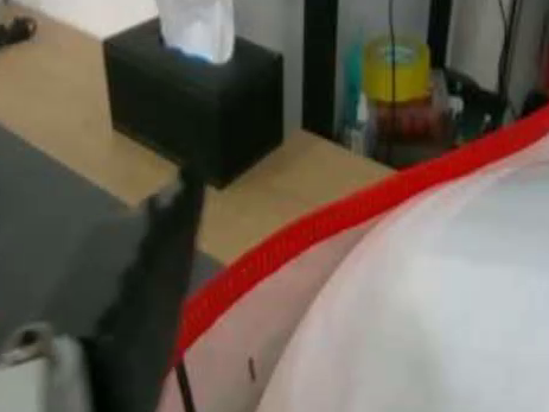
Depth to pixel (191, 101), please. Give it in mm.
Relative to the camera, pixel (191, 101) sits at a depth of 676 millimetres.
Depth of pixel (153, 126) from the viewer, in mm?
The camera sees pixel (153, 126) at a depth of 730 millimetres.
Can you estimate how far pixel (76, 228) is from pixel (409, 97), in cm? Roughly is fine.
The distance of pixel (409, 97) from pixel (76, 228) is about 56 centimetres.
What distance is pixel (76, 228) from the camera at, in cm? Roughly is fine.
The camera sees pixel (76, 228) at a depth of 64 centimetres.
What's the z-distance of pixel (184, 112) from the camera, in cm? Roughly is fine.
In camera coordinates, pixel (184, 112) has a depth of 69 centimetres.
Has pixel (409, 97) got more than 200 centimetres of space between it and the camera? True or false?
False.
